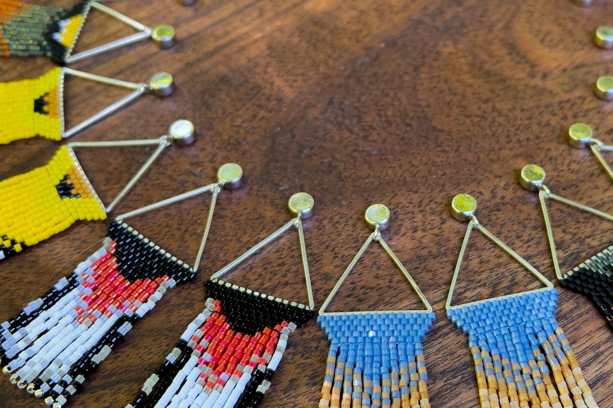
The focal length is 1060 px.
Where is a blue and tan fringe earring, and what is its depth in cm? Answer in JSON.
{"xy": [375, 404], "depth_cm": 21.1}
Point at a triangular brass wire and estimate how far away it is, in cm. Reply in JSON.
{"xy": [354, 262], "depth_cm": 22.7}
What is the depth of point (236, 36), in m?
0.26
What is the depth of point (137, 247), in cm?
22.9
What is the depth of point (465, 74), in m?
0.26
